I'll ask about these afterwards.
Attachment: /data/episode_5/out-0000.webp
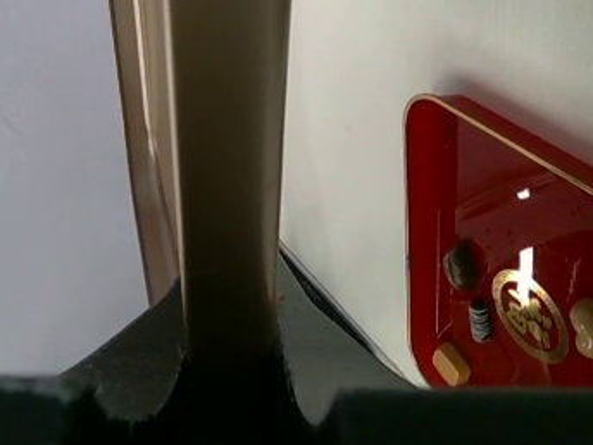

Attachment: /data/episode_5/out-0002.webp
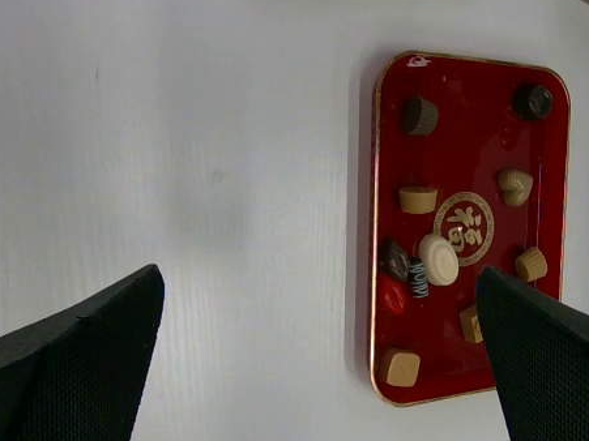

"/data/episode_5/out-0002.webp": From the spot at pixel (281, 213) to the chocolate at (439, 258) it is 11.7cm.
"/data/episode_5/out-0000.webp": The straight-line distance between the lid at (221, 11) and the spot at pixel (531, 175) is 29.1cm.
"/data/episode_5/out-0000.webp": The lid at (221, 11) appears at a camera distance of 6.1cm.
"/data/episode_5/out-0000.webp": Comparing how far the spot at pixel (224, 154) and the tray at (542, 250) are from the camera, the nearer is the spot at pixel (224, 154).
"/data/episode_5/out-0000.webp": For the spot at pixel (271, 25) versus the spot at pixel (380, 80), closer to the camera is the spot at pixel (271, 25).
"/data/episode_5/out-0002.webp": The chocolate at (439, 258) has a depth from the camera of 35.2cm.
